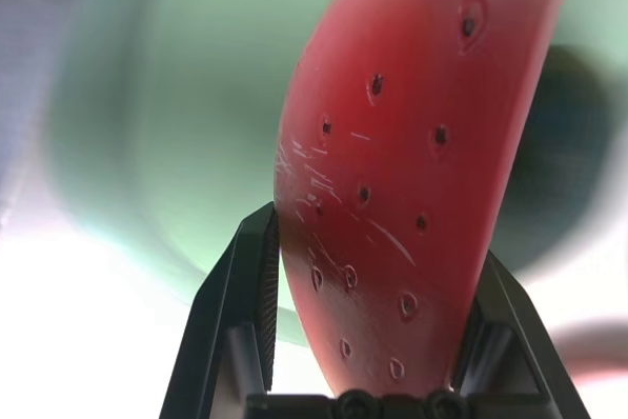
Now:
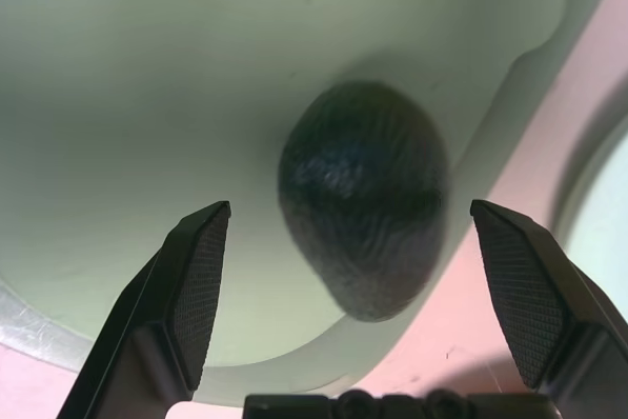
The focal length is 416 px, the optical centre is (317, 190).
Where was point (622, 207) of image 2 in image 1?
out of view
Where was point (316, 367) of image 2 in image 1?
hidden
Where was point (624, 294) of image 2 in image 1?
out of view
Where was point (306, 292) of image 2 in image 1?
hidden
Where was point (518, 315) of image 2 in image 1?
on the gripper
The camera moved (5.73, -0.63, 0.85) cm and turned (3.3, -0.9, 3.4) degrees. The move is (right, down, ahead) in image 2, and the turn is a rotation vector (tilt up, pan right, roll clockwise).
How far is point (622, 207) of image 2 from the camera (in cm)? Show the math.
In image 1: out of view, so can't triangulate
Depth by eye ≈ 17.6 cm
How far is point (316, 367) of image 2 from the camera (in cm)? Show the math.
In image 1: hidden, so can't triangulate
Depth by eye ≈ 18.2 cm
